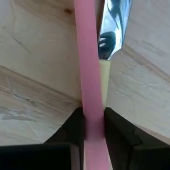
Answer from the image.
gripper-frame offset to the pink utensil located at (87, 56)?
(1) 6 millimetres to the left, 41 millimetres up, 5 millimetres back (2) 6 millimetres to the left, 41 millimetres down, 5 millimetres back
1

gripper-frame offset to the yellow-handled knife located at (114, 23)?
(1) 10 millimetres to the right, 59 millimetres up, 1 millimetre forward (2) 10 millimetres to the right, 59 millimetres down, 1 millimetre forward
1

